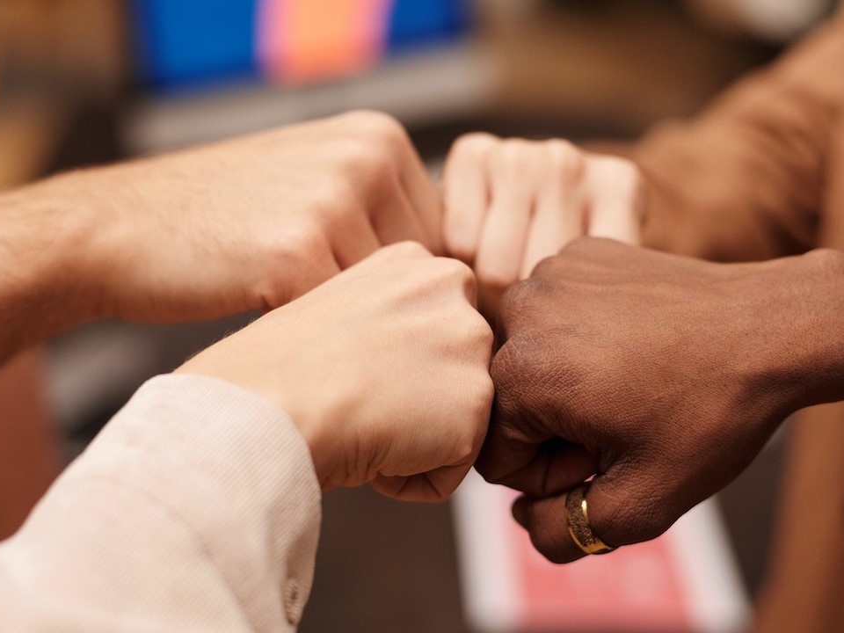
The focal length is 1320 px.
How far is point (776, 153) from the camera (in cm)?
64.9
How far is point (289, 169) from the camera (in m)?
0.504
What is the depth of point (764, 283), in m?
0.440
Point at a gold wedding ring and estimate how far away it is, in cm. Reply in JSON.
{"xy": [583, 523], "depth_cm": 44.1}
